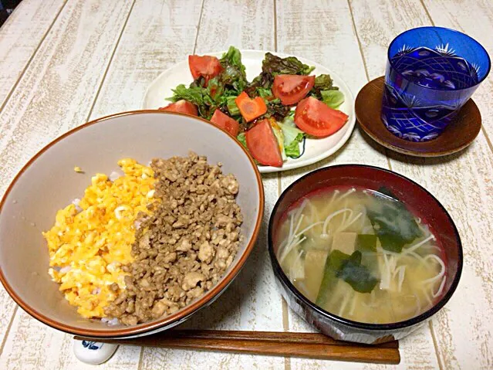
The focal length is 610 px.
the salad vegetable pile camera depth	564 mm
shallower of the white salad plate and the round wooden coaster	the round wooden coaster
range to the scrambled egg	447 mm
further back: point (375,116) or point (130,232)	point (375,116)
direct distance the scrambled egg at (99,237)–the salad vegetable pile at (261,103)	204 mm
